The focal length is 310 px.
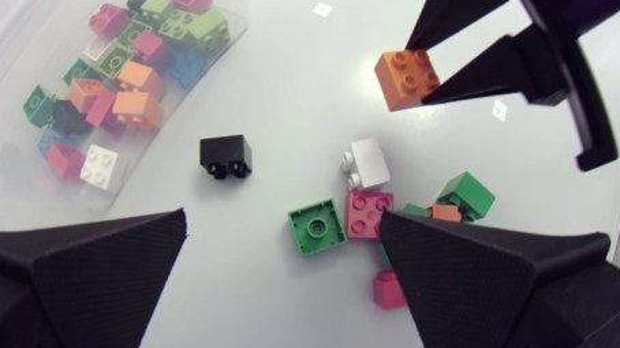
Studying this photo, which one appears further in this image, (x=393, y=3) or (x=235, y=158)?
(x=393, y=3)

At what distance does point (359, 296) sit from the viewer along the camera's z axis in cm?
21.0

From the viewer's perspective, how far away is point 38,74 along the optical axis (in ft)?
0.313

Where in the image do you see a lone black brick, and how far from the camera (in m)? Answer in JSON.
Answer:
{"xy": [226, 157], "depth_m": 0.201}

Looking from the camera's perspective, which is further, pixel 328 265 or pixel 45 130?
pixel 328 265

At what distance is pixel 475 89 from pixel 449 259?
0.096 meters

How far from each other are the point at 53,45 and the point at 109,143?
0.327ft

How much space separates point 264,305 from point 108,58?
0.191 m

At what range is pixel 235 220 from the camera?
223mm

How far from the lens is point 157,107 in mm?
214

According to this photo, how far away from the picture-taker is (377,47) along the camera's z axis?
260 mm

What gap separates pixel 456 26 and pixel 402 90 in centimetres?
5.5

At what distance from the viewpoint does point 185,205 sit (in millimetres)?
225

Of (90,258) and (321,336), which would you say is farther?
(321,336)

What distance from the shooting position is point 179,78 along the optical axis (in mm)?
219

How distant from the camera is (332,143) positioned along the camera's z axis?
0.779ft

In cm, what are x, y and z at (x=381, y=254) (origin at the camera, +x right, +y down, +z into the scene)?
(5.2, 5.9, 21.7)

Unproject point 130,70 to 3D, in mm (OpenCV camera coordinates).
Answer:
(-111, -62, 161)
